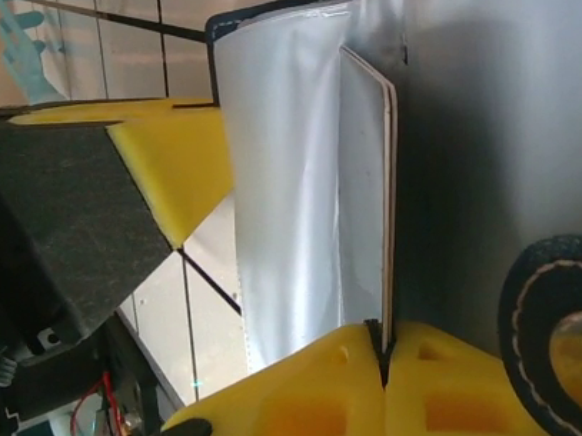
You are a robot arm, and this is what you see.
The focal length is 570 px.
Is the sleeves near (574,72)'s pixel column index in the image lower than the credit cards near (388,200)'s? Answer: no
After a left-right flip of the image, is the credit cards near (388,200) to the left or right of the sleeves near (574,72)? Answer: right
